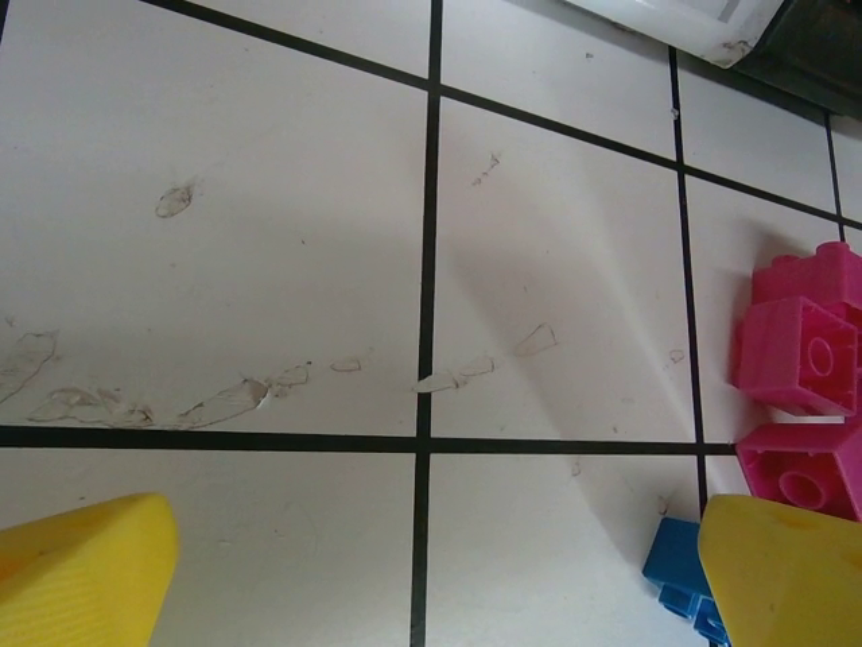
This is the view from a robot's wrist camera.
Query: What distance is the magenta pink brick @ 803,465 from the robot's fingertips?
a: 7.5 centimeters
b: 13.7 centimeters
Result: b
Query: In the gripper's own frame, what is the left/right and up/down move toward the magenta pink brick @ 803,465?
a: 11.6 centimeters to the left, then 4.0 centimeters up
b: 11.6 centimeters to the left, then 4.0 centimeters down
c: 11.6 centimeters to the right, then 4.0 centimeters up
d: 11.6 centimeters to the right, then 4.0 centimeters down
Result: d
